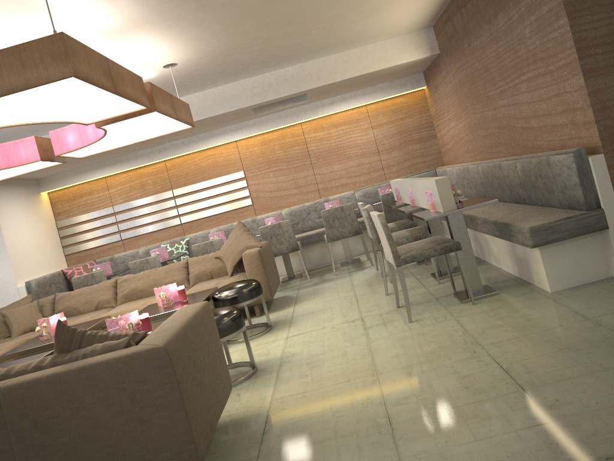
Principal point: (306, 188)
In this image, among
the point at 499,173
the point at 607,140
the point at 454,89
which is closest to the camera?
the point at 607,140

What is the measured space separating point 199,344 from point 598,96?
9.04 feet

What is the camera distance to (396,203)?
18.1 ft

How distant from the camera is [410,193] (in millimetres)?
4712

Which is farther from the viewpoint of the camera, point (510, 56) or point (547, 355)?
point (510, 56)

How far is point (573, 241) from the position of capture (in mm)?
3398

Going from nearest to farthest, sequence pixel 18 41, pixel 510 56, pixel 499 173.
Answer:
pixel 18 41 < pixel 510 56 < pixel 499 173

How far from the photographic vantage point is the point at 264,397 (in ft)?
9.64

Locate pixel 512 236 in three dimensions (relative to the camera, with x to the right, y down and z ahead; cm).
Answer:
(140, 33, 359)

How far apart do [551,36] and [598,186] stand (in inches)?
41.2

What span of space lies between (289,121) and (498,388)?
5.52m

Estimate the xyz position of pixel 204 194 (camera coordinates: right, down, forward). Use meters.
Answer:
(-1.47, 0.08, 7.63)

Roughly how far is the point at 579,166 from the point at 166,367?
8.83 ft

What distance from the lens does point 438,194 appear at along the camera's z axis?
141 inches

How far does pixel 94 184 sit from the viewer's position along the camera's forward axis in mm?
7701

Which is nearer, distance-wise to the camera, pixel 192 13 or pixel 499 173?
pixel 192 13

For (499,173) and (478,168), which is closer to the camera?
(499,173)

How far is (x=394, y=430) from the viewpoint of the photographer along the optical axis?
219cm

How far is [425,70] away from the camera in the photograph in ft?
23.5

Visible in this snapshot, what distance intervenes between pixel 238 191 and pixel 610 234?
17.1ft

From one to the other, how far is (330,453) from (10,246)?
578 centimetres

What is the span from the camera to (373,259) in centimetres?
647

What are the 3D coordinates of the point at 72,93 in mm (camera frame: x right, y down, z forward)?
(-1305, -526, 2947)
